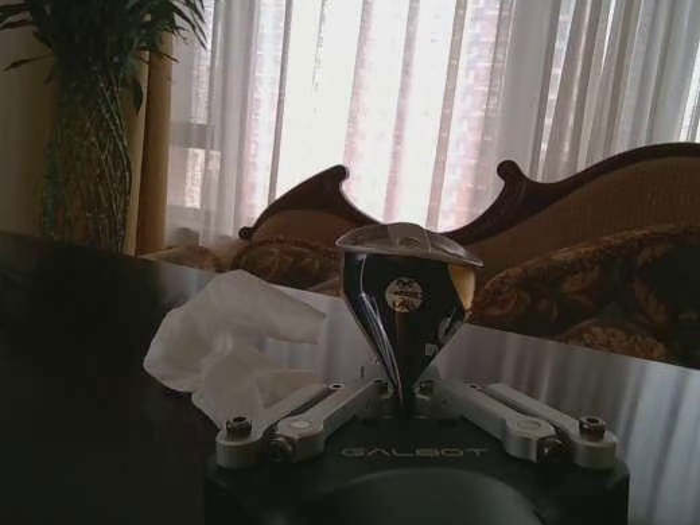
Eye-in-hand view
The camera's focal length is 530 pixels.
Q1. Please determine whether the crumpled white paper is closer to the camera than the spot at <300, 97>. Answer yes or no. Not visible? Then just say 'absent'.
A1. yes

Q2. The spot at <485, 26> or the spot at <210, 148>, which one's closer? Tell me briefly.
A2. It's the spot at <485, 26>.

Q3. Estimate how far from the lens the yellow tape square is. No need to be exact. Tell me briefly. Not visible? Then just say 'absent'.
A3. absent

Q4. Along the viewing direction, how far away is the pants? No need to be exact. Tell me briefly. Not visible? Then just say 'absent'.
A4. absent

